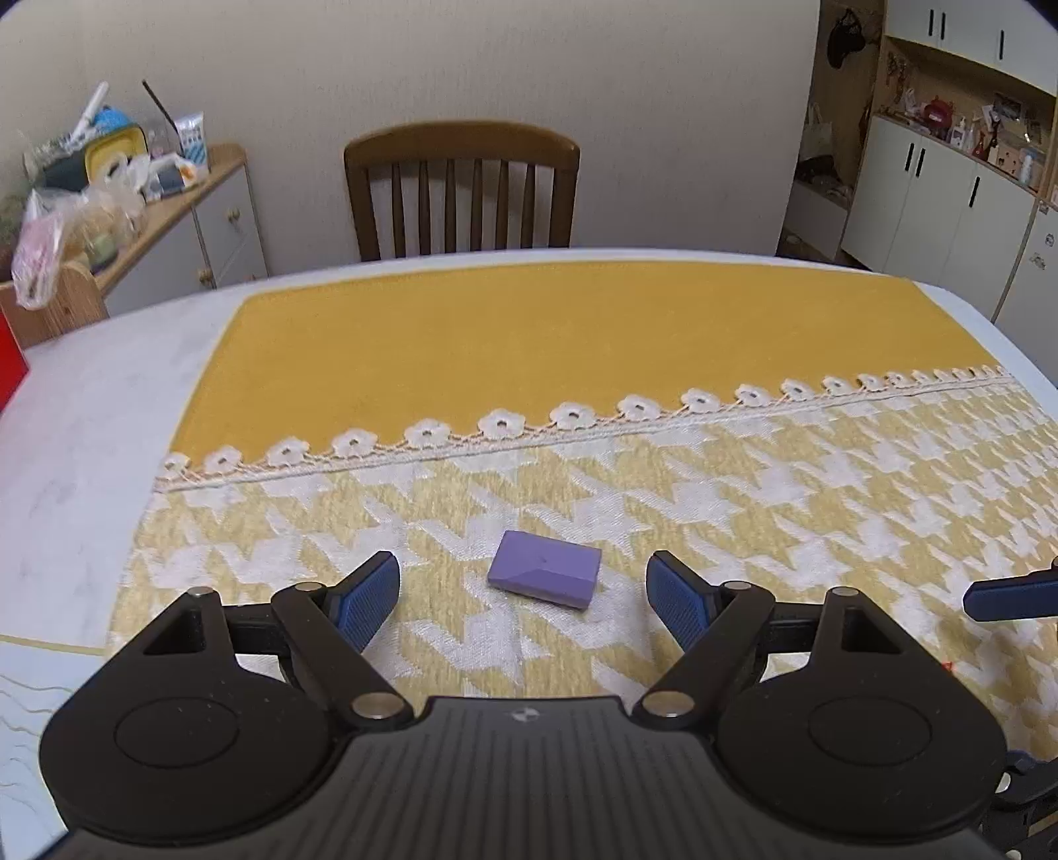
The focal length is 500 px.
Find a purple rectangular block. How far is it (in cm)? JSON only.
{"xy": [546, 577], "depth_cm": 16.5}
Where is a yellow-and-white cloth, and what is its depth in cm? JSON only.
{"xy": [728, 503], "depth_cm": 20.3}
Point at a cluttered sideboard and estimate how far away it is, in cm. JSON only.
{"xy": [133, 192], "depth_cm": 43.2}
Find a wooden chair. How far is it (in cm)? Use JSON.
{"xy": [476, 141], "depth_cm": 78.1}
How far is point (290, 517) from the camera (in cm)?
19.2
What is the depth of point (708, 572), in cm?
17.9
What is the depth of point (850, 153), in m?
2.009
